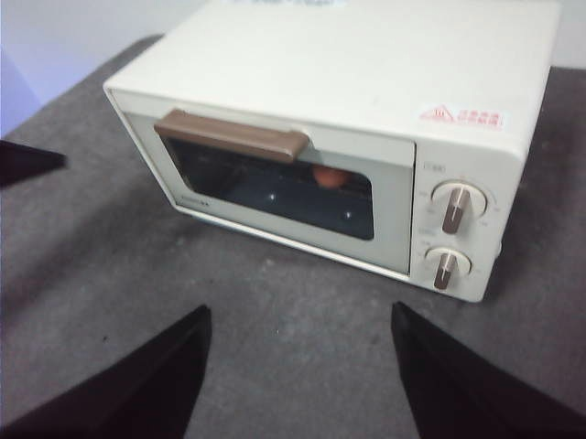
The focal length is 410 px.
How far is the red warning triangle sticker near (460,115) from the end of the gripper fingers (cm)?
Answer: 20.4
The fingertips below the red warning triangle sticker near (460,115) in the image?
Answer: yes
